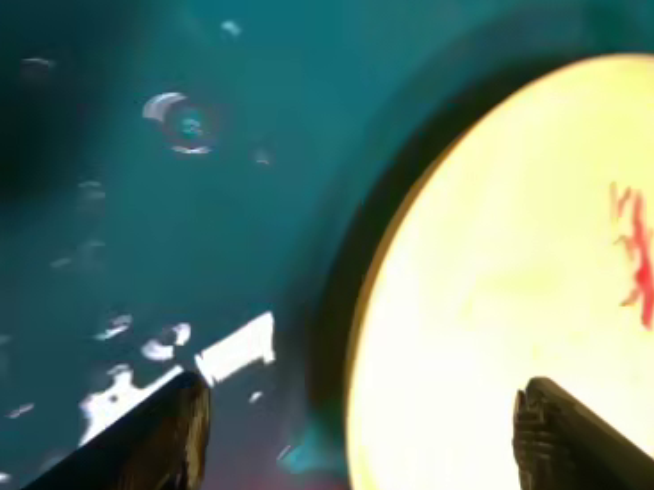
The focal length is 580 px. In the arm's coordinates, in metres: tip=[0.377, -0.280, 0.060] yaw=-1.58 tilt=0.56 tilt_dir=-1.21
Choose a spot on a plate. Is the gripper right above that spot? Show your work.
Plate: at (585, 264)
Spot straight below the gripper: (241, 276)
Error right in the picture ≈ 0.113 m
Error up in the picture ≈ -0.014 m, after correcting for the viewing angle (in raw pixels, the point is above the landing spot)
Picture right, in the arm's axes = (cos(yaw), sin(yaw)) = (cos(-1.58), sin(-1.58)) = (-0.009, -1.000)
Picture up, in the arm's axes = (-sin(yaw), cos(yaw)) = (1.000, -0.009)
Move = error right × picture right + error up × picture up = 0.113 × (-0.009, -1.000) + (-0.014) × (1.000, -0.009) = (-0.015, -0.113) m
Target = tip + move = (0.377, -0.280) + (-0.015, -0.113) = (0.362, -0.393) m
Distance to move = √((-0.015)² + (-0.113)²) = 0.114 m
Lined up (within 0.02 m)? 0.114 ≥ 0.02, so no
